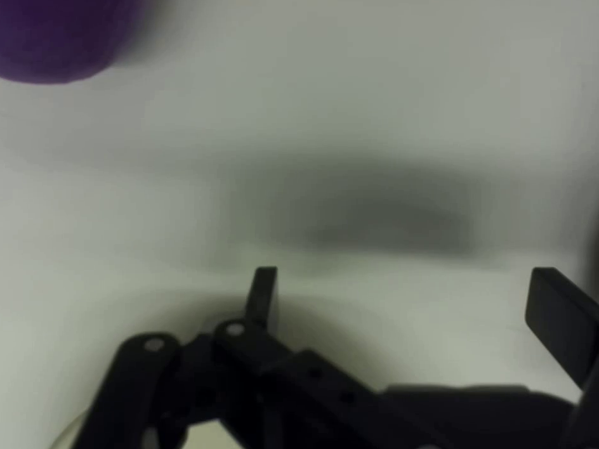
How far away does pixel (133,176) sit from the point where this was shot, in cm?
17.6
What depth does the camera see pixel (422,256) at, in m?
0.186
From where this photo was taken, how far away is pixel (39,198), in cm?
17.9
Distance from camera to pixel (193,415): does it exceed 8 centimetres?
yes
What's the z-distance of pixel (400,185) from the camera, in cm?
17.8
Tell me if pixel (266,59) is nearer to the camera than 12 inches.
yes
